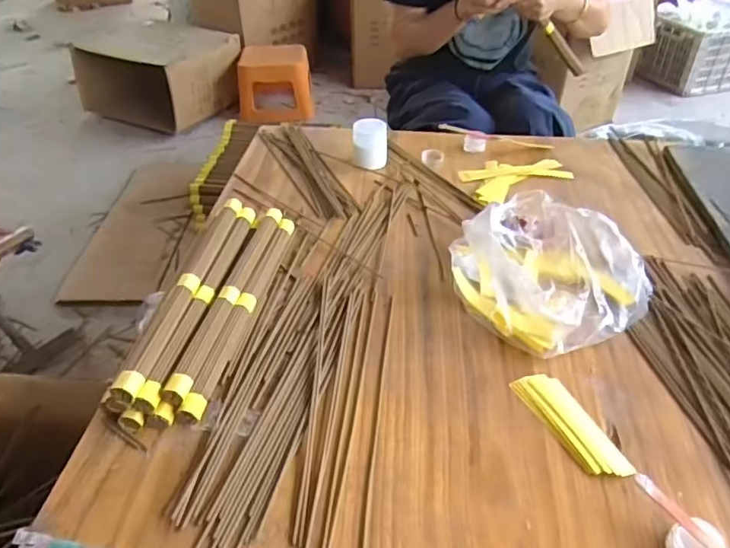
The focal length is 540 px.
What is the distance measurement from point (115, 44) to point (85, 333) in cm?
108.3

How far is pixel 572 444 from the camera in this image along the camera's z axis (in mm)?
500

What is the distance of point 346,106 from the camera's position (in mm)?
2062

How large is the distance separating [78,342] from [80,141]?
1.002 metres

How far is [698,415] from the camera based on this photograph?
1.719 feet

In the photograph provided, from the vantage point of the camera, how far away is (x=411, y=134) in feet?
3.177

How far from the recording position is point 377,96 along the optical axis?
206.0cm

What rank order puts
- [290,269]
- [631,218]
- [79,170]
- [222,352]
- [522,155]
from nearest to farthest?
[222,352] < [290,269] < [631,218] < [522,155] < [79,170]

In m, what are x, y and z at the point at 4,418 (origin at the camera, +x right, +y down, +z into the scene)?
(-0.402, 0.161, 0.614)

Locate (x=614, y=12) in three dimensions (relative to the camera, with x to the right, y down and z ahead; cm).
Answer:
(76.1, -79.6, 164.9)

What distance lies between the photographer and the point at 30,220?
141.7 cm

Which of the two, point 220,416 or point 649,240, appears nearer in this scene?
point 220,416

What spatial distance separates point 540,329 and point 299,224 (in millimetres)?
362

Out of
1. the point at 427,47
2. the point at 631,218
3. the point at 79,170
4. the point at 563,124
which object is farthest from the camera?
the point at 79,170

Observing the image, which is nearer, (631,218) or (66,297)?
(631,218)

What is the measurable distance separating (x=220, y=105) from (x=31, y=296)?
101.1 cm

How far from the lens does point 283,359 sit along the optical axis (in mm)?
580

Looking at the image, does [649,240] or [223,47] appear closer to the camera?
[649,240]

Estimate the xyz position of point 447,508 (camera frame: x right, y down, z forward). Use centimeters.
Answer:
(7.0, 19.9, 46.2)

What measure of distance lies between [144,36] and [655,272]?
1815 millimetres

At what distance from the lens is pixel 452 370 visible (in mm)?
575

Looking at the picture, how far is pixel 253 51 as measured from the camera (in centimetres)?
194.8

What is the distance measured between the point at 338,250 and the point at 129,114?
151.1 centimetres
